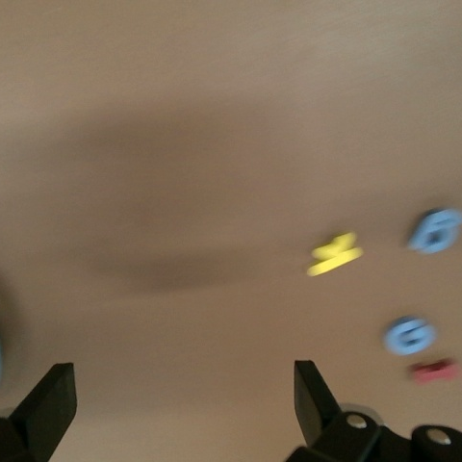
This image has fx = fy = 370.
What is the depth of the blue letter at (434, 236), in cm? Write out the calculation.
True size ~ 3.5 cm
Opposite edges: (426, 252), (449, 208)
Apparent size = sqrt((449 - 426)**2 + (252 - 208)**2) = 50 px
Depth = focal length * true size / apparent size = 370 * 3.5 / 50 = 25.9 cm
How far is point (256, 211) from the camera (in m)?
0.276
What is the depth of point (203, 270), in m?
0.296
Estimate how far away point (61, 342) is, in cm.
33.0
